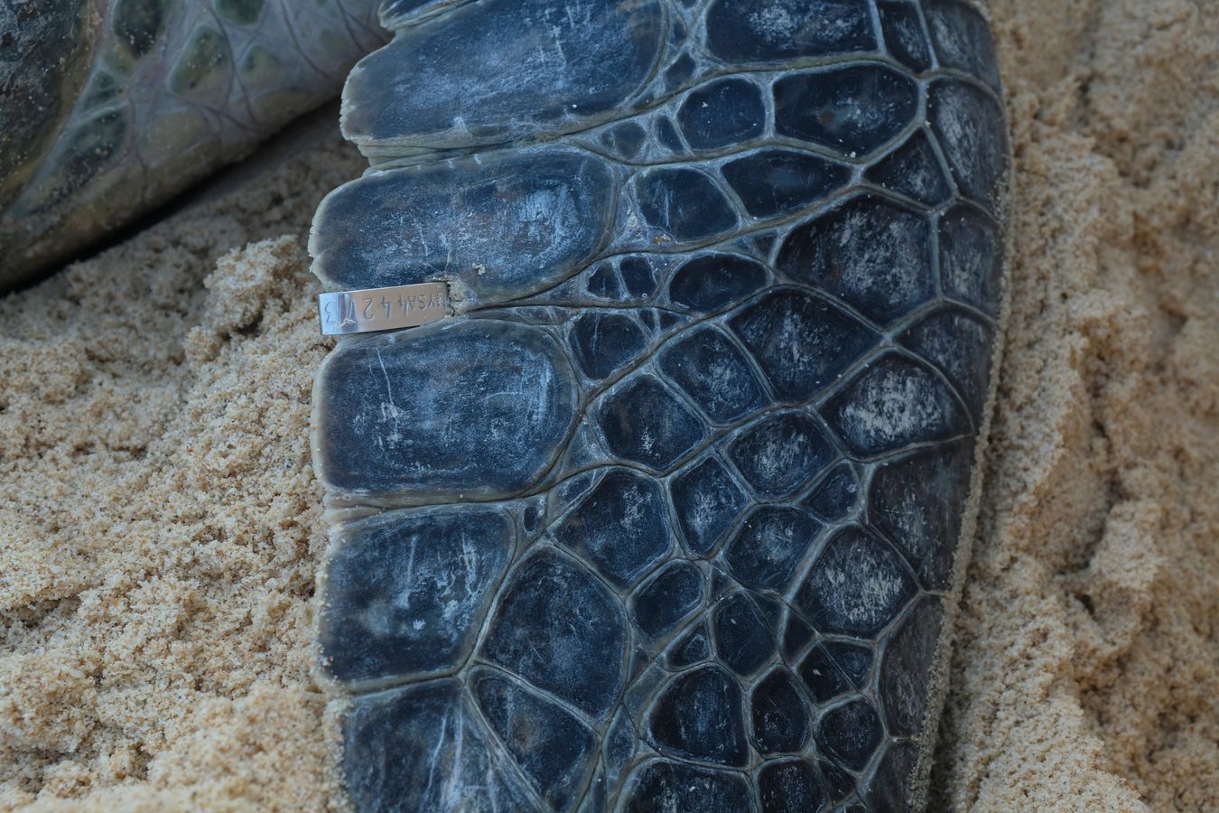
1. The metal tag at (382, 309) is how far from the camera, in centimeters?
It's about 47.0 centimeters away.
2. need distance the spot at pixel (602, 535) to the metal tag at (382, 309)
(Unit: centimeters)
The distance is about 9.2 centimeters.
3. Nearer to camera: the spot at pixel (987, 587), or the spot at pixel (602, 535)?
The spot at pixel (602, 535), it seems.
